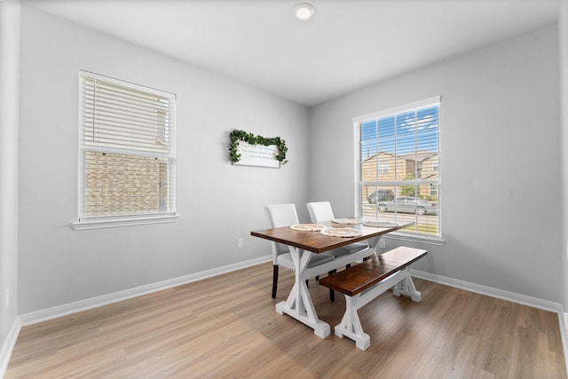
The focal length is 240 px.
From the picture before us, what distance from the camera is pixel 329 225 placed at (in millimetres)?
2631

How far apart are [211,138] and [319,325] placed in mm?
2442

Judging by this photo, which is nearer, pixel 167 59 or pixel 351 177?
pixel 167 59

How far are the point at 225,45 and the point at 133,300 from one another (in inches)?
111

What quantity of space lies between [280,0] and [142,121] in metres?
1.82

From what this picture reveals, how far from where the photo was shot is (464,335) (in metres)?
1.83

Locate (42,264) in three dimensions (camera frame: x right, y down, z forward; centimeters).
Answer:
(-205, 64, 203)

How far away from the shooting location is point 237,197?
339 centimetres

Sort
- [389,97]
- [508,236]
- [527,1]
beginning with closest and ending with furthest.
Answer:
[527,1] < [508,236] < [389,97]

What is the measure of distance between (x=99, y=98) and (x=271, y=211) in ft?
6.65

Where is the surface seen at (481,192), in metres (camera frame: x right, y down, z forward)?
(2.15, 0.03, 2.60)

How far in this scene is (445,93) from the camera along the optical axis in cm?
285

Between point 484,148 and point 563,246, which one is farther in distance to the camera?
point 484,148

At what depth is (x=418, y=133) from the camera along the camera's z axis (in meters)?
3.11

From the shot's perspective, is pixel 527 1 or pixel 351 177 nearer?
pixel 527 1

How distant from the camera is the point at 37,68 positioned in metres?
2.02

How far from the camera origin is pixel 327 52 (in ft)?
8.86

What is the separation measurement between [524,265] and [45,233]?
4426 mm

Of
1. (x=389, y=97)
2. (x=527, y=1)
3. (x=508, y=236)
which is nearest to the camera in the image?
(x=527, y=1)

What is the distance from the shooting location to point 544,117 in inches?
88.7

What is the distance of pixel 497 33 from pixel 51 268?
15.3 ft

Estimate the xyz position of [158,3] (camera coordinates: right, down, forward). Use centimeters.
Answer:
(-104, -155, 199)

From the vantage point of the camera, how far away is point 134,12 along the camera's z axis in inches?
82.7
